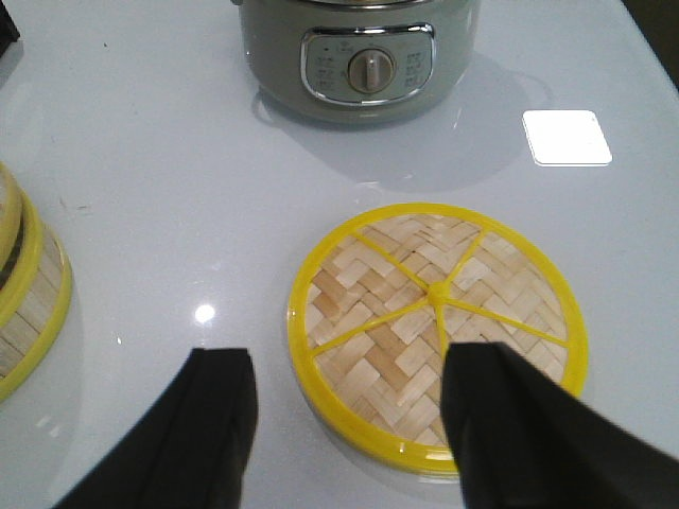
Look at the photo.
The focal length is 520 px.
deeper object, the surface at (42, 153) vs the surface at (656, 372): the surface at (42, 153)
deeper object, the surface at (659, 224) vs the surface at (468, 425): the surface at (659, 224)
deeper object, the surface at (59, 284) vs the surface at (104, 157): the surface at (104, 157)
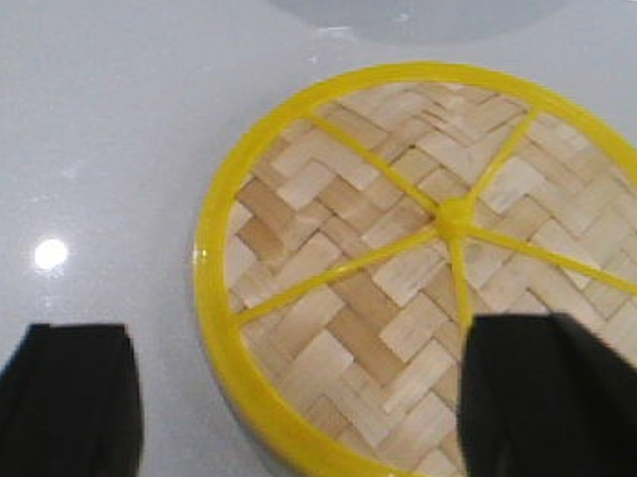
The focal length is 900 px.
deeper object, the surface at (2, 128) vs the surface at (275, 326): the surface at (2, 128)
